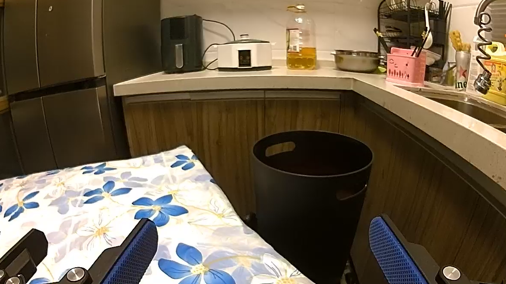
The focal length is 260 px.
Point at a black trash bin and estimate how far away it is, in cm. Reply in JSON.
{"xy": [311, 186], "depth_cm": 37.6}
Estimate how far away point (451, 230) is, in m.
0.369
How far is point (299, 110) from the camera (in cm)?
100.1
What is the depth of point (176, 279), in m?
0.273
